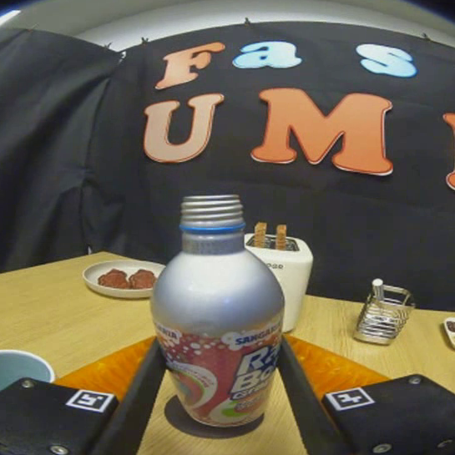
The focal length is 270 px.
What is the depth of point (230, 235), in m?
0.114
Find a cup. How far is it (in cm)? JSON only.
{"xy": [10, 370], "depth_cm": 18.1}
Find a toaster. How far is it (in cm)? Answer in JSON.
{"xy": [286, 270], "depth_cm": 40.2}
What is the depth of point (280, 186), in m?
0.696
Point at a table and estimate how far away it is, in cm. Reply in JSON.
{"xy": [22, 315], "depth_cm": 37.7}
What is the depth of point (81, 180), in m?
0.857
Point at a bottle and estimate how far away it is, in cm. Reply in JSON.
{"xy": [218, 315], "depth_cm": 10.3}
